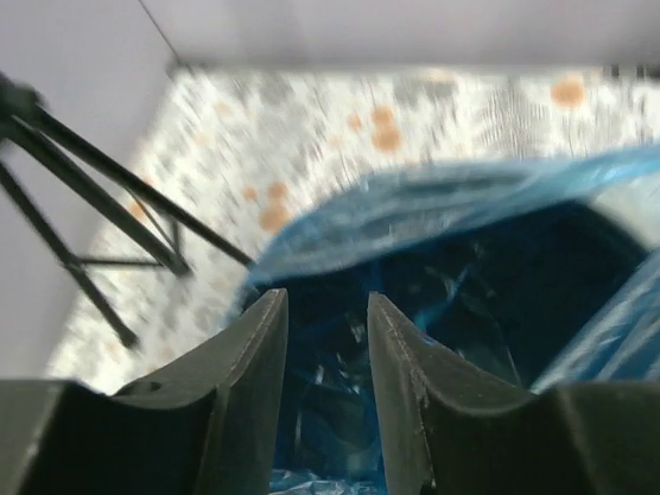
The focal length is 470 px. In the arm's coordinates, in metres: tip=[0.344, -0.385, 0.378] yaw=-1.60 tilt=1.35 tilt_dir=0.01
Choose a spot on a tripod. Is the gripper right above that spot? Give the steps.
Tripod: pixel (4, 112)
Where the gripper would land: (395, 425)
Error right in the picture ≈ -0.227 m
Error up in the picture ≈ 0.164 m
Picture right, in the arm's axes = (cos(yaw), sin(yaw)) = (cos(-1.60), sin(-1.60)) = (-0.029, -1.000)
Picture up, in the arm's axes = (-sin(yaw), cos(yaw)) = (1.000, -0.029)
Move = error right · picture right + error up · picture up = -0.227 · (-0.029, -1.000) + 0.164 · (1.000, -0.029) = (0.171, 0.222) m
New position = tip + move = (0.344, -0.385) + (0.171, 0.222) = (0.515, -0.163) m
Distance to move = √(0.171² + 0.222²) = 0.280 m
Lined up (within 0.02 m)? 0.280 ≥ 0.02, so no
